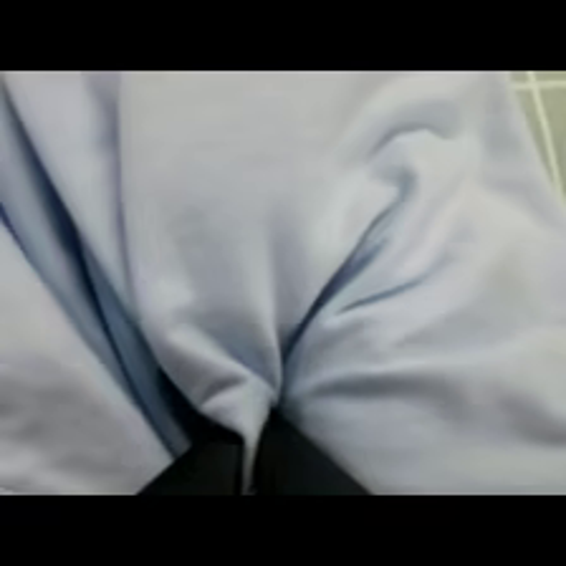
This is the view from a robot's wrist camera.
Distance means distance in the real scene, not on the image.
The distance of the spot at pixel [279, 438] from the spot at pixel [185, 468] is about 1.5 inches.
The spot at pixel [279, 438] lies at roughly 6.9 inches from the camera.
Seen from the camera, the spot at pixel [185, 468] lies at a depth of 5.8 inches.
